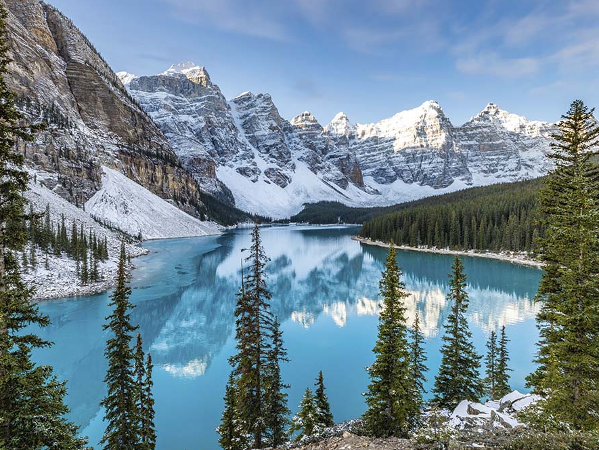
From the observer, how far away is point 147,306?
40.8m

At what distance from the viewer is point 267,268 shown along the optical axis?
219 feet

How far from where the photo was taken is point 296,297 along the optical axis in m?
47.5

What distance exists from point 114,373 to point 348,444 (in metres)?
10.4

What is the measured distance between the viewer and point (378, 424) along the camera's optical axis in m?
13.0

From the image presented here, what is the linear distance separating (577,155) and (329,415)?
53.5ft

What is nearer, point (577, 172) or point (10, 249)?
point (10, 249)

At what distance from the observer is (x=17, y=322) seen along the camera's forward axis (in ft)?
30.0

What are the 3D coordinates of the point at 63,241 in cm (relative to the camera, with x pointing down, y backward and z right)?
(271, -5909, -3852)

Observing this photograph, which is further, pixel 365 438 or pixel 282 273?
pixel 282 273

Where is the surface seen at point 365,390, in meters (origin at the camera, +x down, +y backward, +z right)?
(11.17, -22.98, 4.59)

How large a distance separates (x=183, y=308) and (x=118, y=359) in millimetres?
27780

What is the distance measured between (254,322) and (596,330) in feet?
40.1

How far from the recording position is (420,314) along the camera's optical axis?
36822 mm

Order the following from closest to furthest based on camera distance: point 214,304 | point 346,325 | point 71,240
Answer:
point 346,325
point 214,304
point 71,240

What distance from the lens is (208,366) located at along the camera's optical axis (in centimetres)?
2698

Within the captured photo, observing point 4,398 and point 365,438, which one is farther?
point 365,438

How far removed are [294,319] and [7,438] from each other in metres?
30.5

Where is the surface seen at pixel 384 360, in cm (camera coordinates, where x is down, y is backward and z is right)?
(535, -1337, 340)

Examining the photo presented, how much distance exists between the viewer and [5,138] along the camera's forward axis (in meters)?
9.25

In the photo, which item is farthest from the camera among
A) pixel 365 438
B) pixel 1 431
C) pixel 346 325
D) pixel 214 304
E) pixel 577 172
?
pixel 214 304

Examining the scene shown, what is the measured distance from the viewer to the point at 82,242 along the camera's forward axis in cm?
5607

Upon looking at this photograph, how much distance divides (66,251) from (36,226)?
58.4 meters
